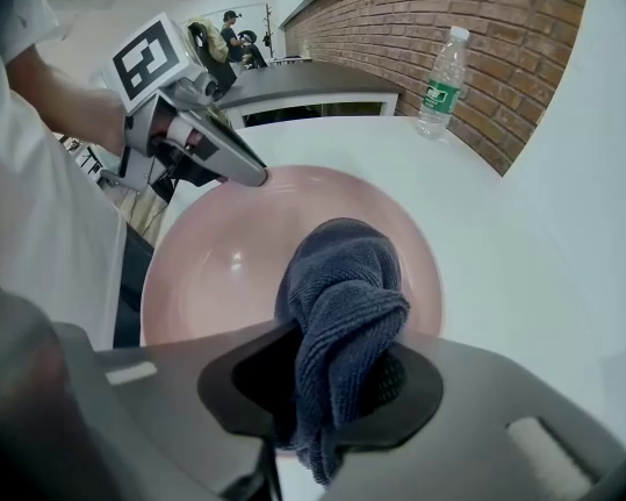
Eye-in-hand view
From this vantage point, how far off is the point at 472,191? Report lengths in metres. 0.208 m.
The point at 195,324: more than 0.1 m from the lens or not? Yes.
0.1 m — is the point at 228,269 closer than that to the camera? No.
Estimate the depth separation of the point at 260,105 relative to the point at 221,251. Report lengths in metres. 0.343 m.
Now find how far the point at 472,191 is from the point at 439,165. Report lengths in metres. 0.071 m.
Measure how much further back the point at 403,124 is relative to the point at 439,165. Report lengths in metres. 0.074 m.
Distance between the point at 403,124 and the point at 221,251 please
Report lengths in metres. 0.439 m.
